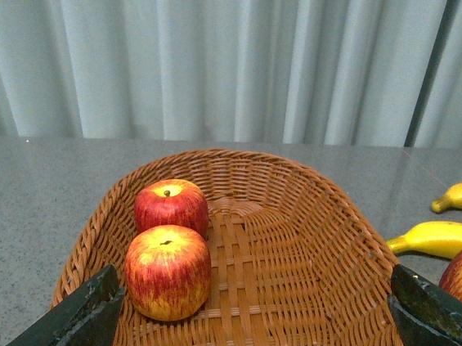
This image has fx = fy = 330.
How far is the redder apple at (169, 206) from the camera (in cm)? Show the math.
True span ≈ 6.8 cm
Opposite edges: (134, 204), (207, 209)
Span in the image = √((207 − 134)² + (209 − 204)²) = 73 px
Depth = focal length × true span ÷ span in the image = 330 × 6.8 ÷ 73 = 30.7 cm
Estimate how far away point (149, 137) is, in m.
0.698
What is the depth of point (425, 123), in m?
0.630
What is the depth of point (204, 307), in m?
0.267
